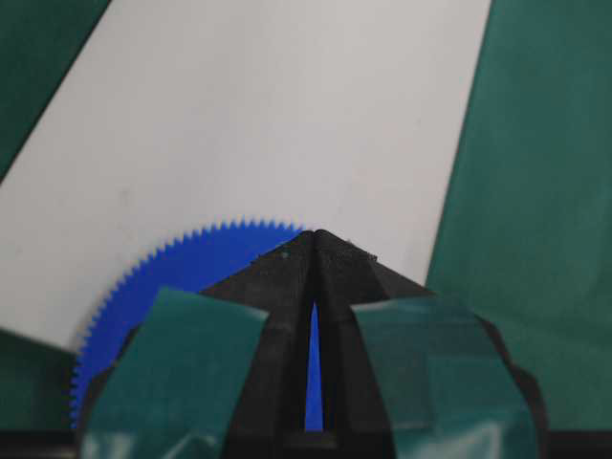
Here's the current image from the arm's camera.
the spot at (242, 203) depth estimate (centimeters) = 28.3
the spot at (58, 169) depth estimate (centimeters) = 28.1
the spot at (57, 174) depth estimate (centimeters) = 28.0
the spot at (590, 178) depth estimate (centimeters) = 33.5
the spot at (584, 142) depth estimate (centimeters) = 34.0
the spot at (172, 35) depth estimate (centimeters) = 31.5
